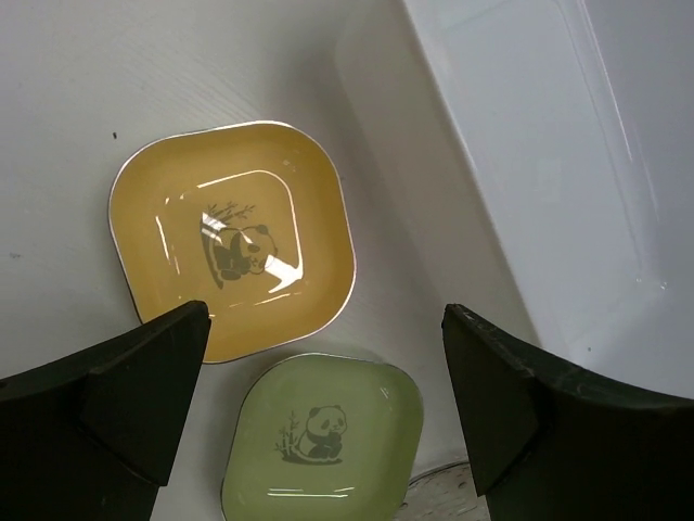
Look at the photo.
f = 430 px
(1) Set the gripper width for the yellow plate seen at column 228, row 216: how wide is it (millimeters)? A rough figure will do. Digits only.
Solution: 143
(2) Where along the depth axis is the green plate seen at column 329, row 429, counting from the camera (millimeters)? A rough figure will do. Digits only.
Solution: 335
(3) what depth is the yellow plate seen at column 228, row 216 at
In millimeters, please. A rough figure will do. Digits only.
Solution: 293
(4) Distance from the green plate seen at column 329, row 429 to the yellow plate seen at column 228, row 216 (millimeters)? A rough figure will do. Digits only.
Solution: 182
